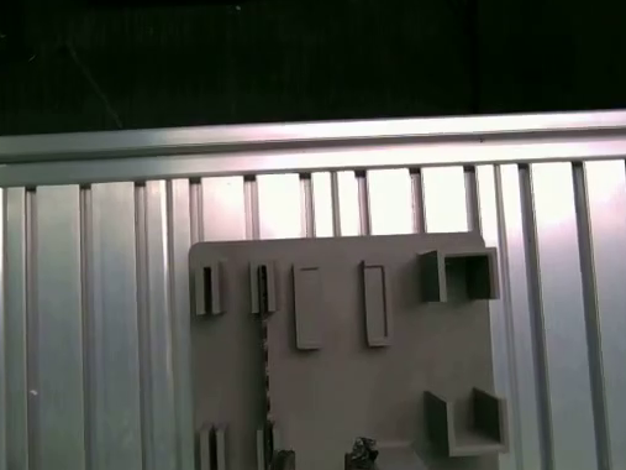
I want to know how far the point at 362,123 is from the camera. Answer in a sentence. By my estimate, the point at 362,123 is 14.2 inches from the camera.
Tell which is farther away: the point at 514,278 or the point at 521,95. Answer in a sentence. Given the point at 514,278 and the point at 521,95, the farther one from the lens is the point at 521,95.
The point at 116,166 — depth? Answer in a sentence. Measured from the camera, the point at 116,166 is 13.6 inches away.
Does the point at 132,114 sit beyond the 100 inches mark from the camera? Answer yes or no. No
What distance is the point at 483,293 from the camera at? Answer in a sentence. The point at 483,293 appears at a camera distance of 12.7 inches.
Distance of the point at 514,278 relative to the point at 483,293? Answer in a sentence. The distance of the point at 483,293 from the point at 514,278 is about 1.9 inches.
Distance of the point at 110,273 from the lens? Tell me briefly. The depth of the point at 110,273 is 13.2 inches.
